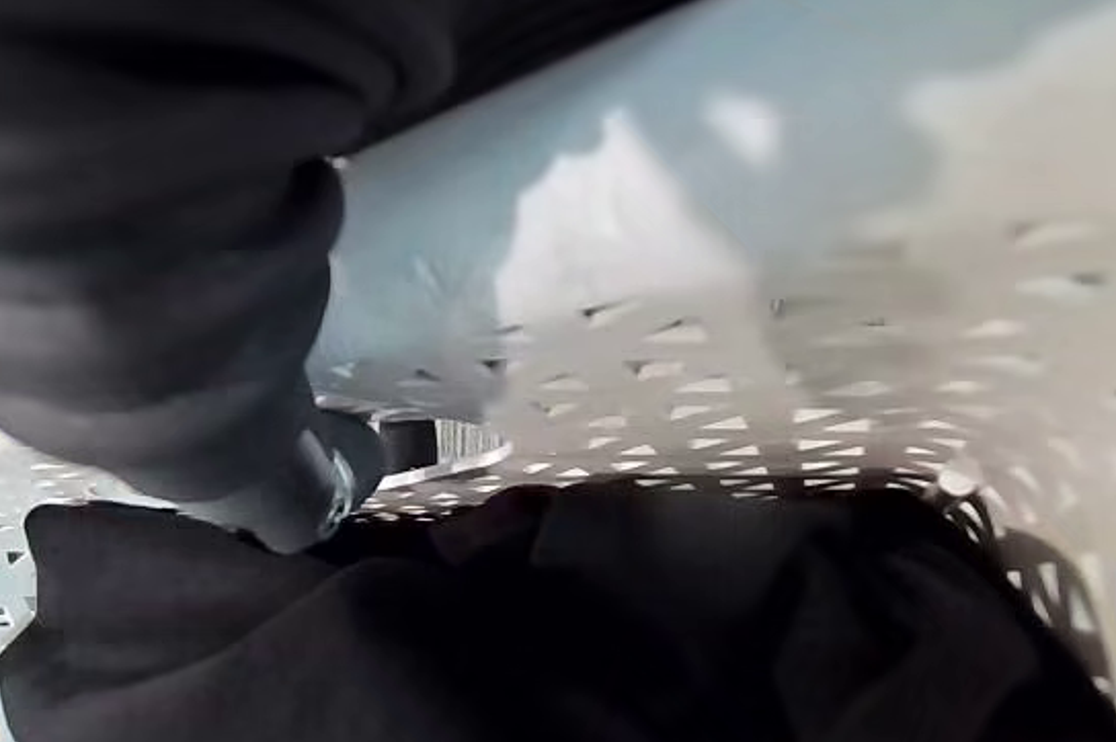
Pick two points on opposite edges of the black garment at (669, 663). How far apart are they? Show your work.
Real size ≈ 26.6 cm
Edges: (1, 663), (1073, 663)
Apparent size = 1073 − 1 = 1072 px
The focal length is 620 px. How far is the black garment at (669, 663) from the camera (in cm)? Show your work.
Distance = focal length × real size ÷ apparent size = 620 × 26.6 ÷ 1072 = 15.4 cm
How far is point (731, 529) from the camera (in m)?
0.160
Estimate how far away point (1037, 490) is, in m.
0.123
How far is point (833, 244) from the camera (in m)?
0.063
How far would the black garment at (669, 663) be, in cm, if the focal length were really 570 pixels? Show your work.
Distance = focal length × real size ÷ apparent size = 570 × 26.6 ÷ 1072 = 14.1 cm
